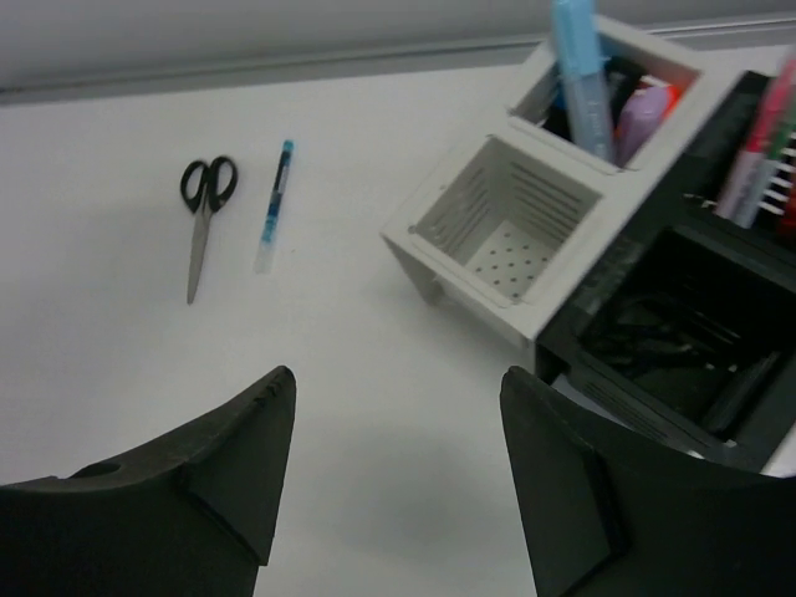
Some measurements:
**Suppose the image is cut in two down the middle and only the left piece is saved. Is the pink pen at pixel x=775, y=102 in the saved piece?**
no

**In a selfie-style mirrored version of this photo, is the pink pen at pixel x=775, y=102 on the left side?**
yes

